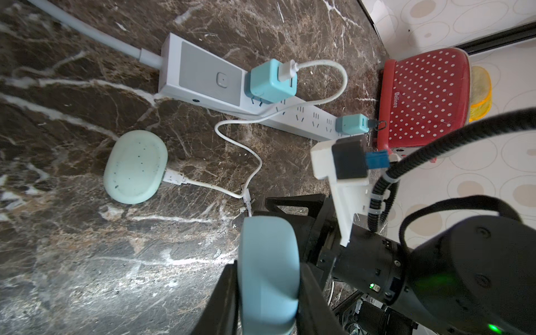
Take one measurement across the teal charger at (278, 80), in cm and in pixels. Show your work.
True size: about 5.0 cm
Opposite edges: (250, 79), (296, 81)
Apparent size = sqrt((296 - 250)^2 + (81 - 79)^2) = 46 px
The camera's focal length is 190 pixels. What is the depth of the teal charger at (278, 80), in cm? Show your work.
Distance from the camera = focal length * true size / apparent size = 190 * 5.0 / 46 = 20.7 cm
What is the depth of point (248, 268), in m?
0.074
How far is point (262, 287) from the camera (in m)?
0.072
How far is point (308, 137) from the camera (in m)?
0.342
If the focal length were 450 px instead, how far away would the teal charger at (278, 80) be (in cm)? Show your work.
Distance from the camera = focal length * true size / apparent size = 450 * 5.0 / 46 = 48.9 cm
